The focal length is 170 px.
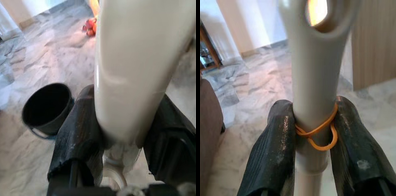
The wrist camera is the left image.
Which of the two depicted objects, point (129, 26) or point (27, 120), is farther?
point (27, 120)

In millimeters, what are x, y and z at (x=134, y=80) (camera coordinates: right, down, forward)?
(20, -9, 91)

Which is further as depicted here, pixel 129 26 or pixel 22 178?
pixel 22 178

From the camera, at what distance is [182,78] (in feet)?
3.25

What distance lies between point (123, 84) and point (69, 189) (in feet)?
0.21

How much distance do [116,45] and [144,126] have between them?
0.04m

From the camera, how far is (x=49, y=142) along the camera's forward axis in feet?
3.33

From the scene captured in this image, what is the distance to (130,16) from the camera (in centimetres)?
7.3

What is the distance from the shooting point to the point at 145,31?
7.5 centimetres

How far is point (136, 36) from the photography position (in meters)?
0.08

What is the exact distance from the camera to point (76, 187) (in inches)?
3.38

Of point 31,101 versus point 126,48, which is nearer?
point 126,48

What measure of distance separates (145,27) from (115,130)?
48 mm

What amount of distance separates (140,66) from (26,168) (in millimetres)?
1065

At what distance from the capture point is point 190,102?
88.9 cm

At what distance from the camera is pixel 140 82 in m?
0.09

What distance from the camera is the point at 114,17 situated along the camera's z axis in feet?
0.25

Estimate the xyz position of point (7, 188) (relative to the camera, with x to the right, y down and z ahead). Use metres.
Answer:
(-0.496, 0.498, 0.920)

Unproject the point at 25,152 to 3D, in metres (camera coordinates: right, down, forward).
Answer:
(-0.449, 0.340, 1.034)

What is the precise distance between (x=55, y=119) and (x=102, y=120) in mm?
713
